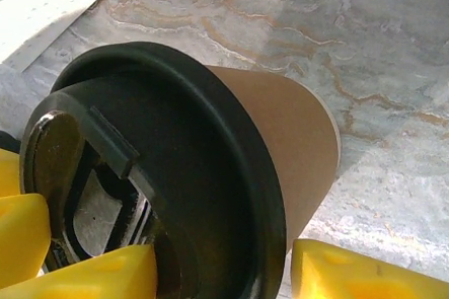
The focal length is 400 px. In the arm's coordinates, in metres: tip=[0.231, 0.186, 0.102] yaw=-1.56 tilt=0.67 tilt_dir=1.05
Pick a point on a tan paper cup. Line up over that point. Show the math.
Tan paper cup: at (285, 132)
Spot straight below the gripper: (224, 260)
Offset right in the image: about 0.001 m
Offset up in the image: about 0.026 m
Image right, in the arm's axes = (cos(yaw), sin(yaw)) = (cos(-1.56), sin(-1.56)) = (0.011, -1.000)
Image up, in the arm's axes = (-sin(yaw), cos(yaw)) = (1.000, 0.011)
Move = offset right * image right + offset up * image up = 0.001 * (0.011, -1.000) + 0.026 * (1.000, 0.011) = (0.026, -0.001) m
Target = tip + move = (0.231, 0.186) + (0.026, -0.001) = (0.257, 0.185) m
Distance to move = sqrt(0.026^2 + (-0.001)^2) = 0.026 m
Lined up before the move (within 0.02 m)? 0.026 >= 0.02, so no
